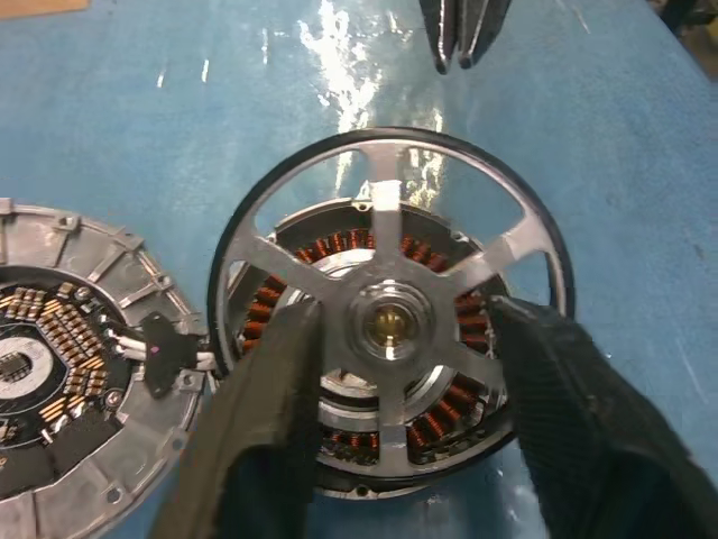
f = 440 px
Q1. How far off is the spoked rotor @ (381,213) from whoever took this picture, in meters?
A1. 0.099 m

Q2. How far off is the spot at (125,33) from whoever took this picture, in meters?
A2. 0.270 m

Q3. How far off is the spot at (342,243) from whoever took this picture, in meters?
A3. 0.124 m

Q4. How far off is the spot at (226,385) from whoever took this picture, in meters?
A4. 0.072 m

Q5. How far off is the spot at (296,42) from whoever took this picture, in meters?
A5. 0.259 m

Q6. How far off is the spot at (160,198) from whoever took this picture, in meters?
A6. 0.204 m

